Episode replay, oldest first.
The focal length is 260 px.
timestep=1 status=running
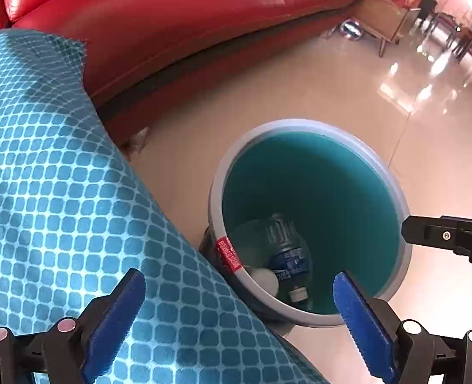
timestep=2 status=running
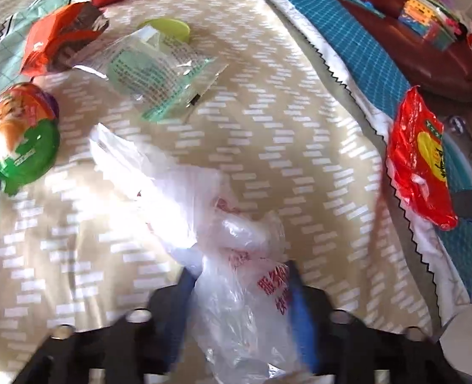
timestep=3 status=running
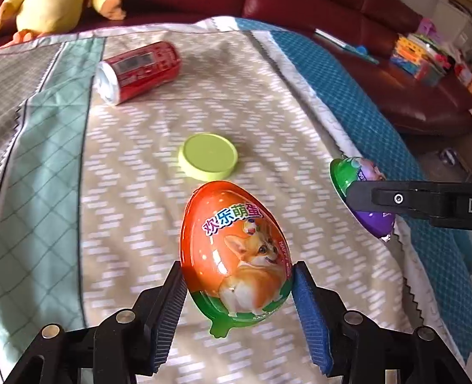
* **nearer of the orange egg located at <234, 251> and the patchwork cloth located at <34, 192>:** the orange egg
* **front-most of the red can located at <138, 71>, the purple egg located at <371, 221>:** the purple egg
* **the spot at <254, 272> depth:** 3.8 in
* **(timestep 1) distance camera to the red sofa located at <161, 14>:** 18.0 in
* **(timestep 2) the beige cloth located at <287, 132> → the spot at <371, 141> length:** 2.9 in
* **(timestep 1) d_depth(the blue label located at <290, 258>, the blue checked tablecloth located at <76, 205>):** 10.3 in
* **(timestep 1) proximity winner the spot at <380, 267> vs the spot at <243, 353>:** the spot at <243, 353>
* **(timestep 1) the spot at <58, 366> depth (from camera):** 1.8 in
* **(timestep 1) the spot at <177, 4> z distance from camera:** 19.0 in
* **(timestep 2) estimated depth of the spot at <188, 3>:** 10.7 in
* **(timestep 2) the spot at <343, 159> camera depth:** 7.5 in
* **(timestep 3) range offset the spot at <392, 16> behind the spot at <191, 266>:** 39.0 in
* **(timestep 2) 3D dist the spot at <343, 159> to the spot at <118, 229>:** 6.5 in
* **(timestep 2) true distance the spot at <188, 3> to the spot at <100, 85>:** 7.7 in
